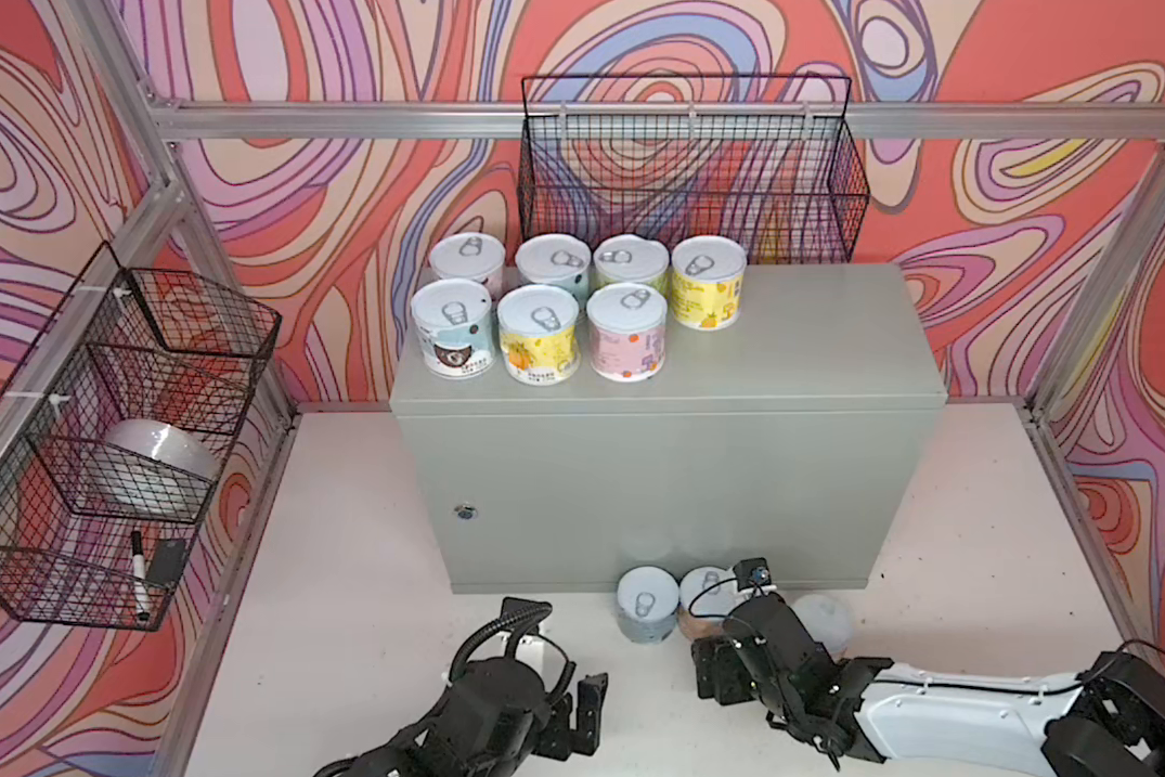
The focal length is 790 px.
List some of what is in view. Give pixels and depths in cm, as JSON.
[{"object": "silver tape roll", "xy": [152, 453], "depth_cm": 74.7}]
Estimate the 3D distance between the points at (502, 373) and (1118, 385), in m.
0.872
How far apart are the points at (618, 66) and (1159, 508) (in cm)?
86.1
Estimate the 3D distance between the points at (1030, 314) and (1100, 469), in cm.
24.8
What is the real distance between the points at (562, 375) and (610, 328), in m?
0.067
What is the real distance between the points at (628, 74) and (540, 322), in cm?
37.7
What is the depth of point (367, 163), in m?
0.979
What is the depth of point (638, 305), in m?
0.753
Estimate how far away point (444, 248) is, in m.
0.807
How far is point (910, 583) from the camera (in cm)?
104.4
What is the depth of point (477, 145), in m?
0.967
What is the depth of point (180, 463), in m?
0.732
